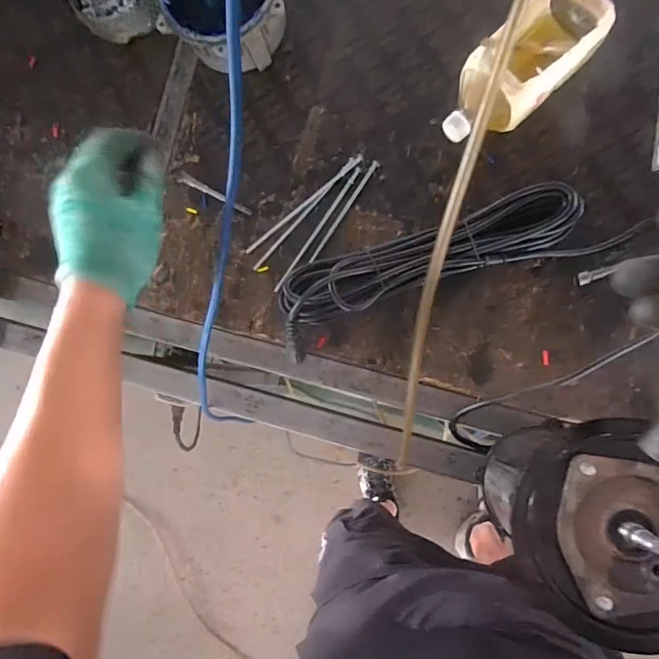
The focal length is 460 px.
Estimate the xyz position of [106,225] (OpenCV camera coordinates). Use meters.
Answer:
(-0.165, -0.076, 0.343)

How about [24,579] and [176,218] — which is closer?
[24,579]

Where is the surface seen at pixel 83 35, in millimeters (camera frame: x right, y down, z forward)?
(-349, -415, 671)

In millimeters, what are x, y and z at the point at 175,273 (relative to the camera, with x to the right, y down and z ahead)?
(-203, -72, 611)

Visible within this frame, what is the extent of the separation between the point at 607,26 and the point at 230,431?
1187mm

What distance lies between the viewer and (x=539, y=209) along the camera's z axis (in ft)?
1.74

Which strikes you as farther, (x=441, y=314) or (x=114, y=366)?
(x=441, y=314)

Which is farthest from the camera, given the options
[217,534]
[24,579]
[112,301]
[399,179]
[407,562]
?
[217,534]

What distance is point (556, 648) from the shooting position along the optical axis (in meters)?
0.34

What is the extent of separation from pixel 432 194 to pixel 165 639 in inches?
59.09

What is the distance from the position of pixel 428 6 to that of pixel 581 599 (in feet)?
2.27

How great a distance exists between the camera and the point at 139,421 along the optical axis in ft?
4.57

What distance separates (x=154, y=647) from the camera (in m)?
1.35

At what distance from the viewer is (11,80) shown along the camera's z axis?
2.231 feet

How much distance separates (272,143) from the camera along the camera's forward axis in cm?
60.7

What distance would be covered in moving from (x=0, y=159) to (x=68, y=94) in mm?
131

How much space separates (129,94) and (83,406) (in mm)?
508

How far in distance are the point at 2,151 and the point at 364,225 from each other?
1.706 ft

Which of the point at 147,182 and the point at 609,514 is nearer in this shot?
the point at 609,514

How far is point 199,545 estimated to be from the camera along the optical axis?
138.8 cm

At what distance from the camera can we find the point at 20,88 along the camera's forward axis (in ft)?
2.23

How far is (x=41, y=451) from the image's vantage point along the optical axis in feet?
1.01

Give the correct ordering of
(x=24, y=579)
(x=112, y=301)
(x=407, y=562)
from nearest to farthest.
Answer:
1. (x=24, y=579)
2. (x=112, y=301)
3. (x=407, y=562)
